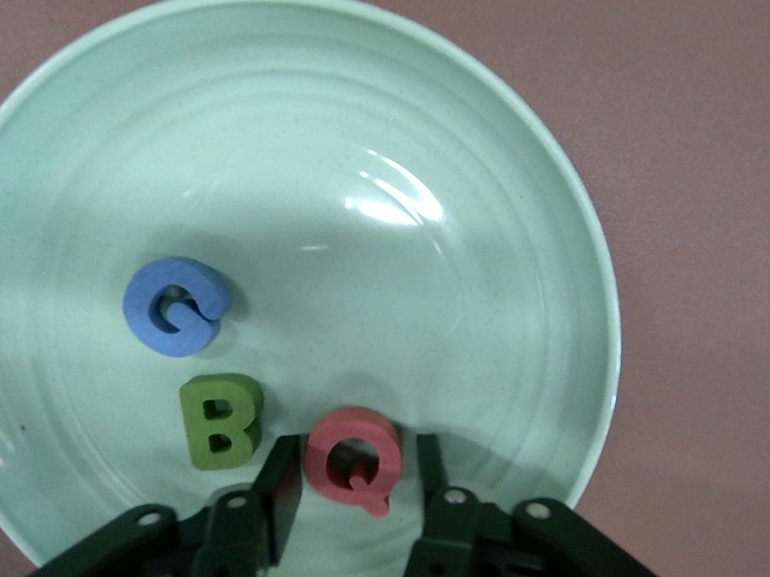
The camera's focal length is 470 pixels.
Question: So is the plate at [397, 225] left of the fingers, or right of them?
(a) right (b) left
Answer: a

